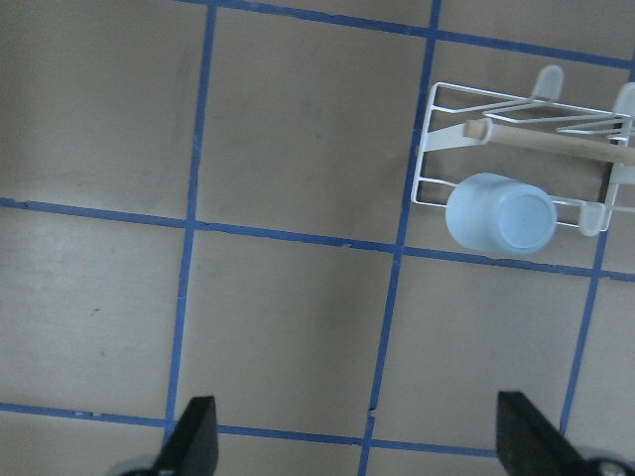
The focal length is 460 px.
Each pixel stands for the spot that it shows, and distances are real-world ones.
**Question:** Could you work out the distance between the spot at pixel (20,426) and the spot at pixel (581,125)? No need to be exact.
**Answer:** About 734 mm

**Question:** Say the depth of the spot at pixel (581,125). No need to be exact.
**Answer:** About 518 mm

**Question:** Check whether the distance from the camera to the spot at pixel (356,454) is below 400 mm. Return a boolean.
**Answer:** False

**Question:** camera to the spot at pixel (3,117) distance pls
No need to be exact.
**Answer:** About 490 mm

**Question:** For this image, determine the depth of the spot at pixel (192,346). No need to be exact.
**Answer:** About 534 mm

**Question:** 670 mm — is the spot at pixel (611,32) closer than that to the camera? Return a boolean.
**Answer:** True

